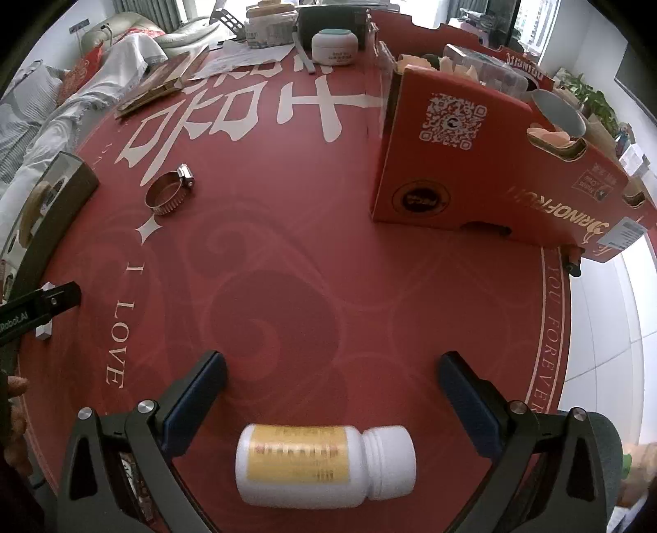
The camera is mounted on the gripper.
Of the spot at pixel (282, 296) and the spot at pixel (345, 480), which lies nearer to the camera?
The spot at pixel (345, 480)
From this vantage point, how far off is the spot at pixel (382, 165)? No need to be exact.
Roughly 103 mm
For this image, determine the depth of the spot at pixel (345, 184). No need to be exact.
Roughly 155 mm
Tell me how far into the scene the spot at pixel (476, 463) sits, measured from the camera. No need to be exact.
Roughly 91 mm
